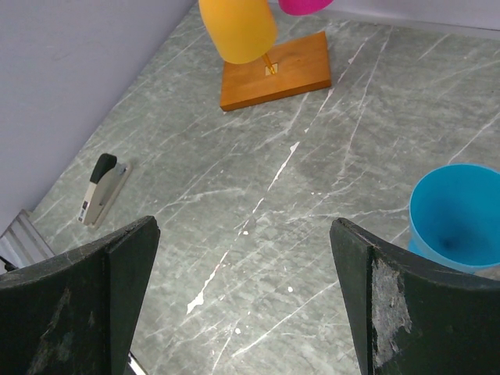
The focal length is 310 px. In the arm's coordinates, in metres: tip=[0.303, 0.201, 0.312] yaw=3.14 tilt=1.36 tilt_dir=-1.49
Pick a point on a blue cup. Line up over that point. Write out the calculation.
Blue cup: at (455, 201)
Where the gripper would land: (341, 293)
Error right in the picture ≈ 0.133 m
Error up in the picture ≈ 0.066 m
Picture right, in the arm's axes = (cos(yaw), sin(yaw)) = (cos(3.14), sin(3.14)) = (-1.000, 0.002)
Picture up, in the arm's axes = (-sin(yaw), cos(yaw)) = (-0.002, -1.000)
Move = error right × picture right + error up × picture up = 0.133 × (-1.000, 0.002) + 0.066 × (-0.002, -1.000) = (-0.133, -0.066) m
Target = tip + move = (0.303, 0.201) + (-0.133, -0.066) = (0.170, 0.135) m
Distance to move = √((-0.133)² + (-0.066)²) = 0.148 m
Lined up before the move (within 0.02 m)? 0.148 ≥ 0.02, so no
